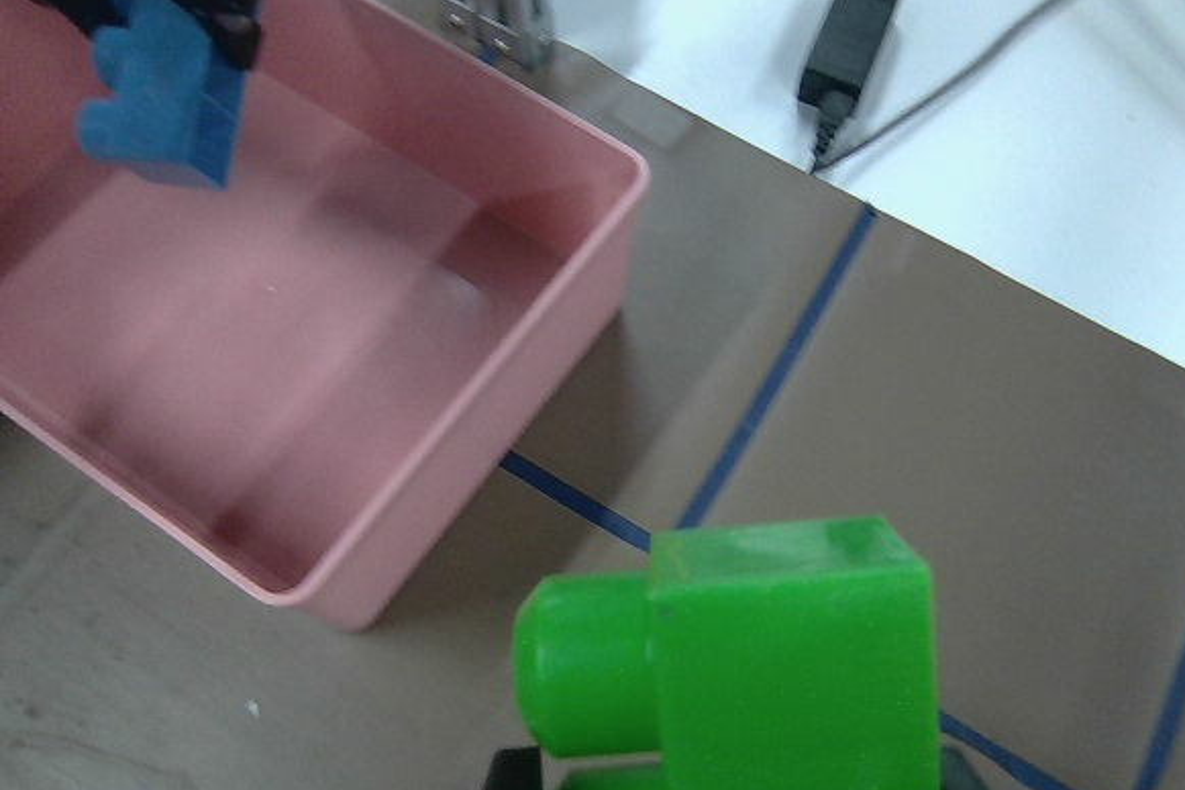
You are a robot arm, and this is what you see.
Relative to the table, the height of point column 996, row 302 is 0.0 centimeters.
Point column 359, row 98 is 3.2 centimeters above the table.
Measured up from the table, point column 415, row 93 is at 6.2 centimeters.
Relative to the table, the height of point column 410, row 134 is 2.8 centimeters.
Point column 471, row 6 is 2.9 centimeters above the table.
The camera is 43.9 centimeters above the table.
